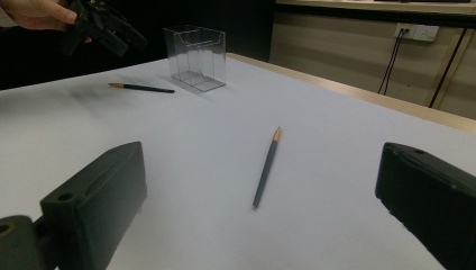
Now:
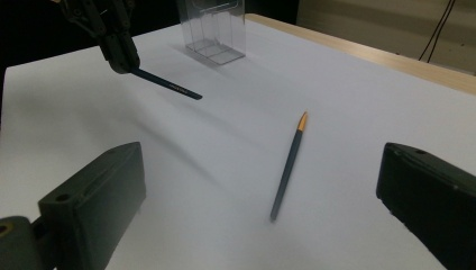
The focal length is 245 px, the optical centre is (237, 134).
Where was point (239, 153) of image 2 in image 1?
[223, 160]
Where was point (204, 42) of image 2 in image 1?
[190, 72]
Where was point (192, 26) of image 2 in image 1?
[179, 60]
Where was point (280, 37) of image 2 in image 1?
[255, 71]
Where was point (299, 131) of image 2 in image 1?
[274, 141]
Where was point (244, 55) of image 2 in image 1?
[224, 84]
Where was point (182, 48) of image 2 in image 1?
[168, 78]
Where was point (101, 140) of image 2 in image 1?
[95, 152]
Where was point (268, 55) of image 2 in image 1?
[246, 85]
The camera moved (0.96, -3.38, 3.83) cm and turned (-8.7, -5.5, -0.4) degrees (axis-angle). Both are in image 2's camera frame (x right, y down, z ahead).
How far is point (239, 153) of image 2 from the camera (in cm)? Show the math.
In image 1: (223, 160)
Lens distortion: small
Without the rotation = (223, 160) rotated by (8.7, 5.5, 0.4) degrees = (247, 123)
Parallax in y = 123 - 153 = -30 px
Pixels from centre = 123 - 134 = -11 px
Depth = (focal length * move down - pixels from centre * move ahead) / parallax = (245 * (-3.38) - (-11) * 3.83) / (-30) = (-828.1 - (-42.13)) / (-30) = -785.97 / (-30) = 26.2 cm
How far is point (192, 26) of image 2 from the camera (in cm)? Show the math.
In image 1: (179, 60)
Lens distortion: small
Without the rotation = (179, 60) rotated by (8.7, 5.5, 0.4) degrees = (201, 19)
Parallax in x = 201 - 192 = 9 px, too small to triangulate
Estimated depth ~ 42.1 cm
